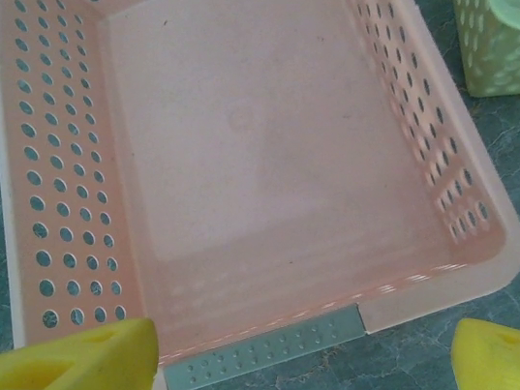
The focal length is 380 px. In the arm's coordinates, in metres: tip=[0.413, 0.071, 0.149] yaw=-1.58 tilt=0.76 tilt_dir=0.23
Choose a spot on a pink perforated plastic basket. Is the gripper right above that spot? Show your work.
Pink perforated plastic basket: at (243, 154)
Going straight down, the gripper lands at: (334, 325)
Error right in the picture ≈ -0.069 m
Error up in the picture ≈ 0.102 m
Picture right, in the arm's axes = (cos(yaw), sin(yaw)) = (cos(-1.58), sin(-1.58)) = (-0.009, -1.000)
Picture up, in the arm's axes = (-sin(yaw), cos(yaw)) = (1.000, -0.009)
Move = error right · picture right + error up · picture up = -0.069 · (-0.009, -1.000) + 0.102 · (1.000, -0.009) = (0.103, 0.068) m
New position = tip + move = (0.413, 0.071) + (0.103, 0.068) = (0.516, 0.139) m
Length of the move = √(0.103² + 0.068²) = 0.123 m
Lined up (within 0.02 m)? 0.123 ≥ 0.02, so no
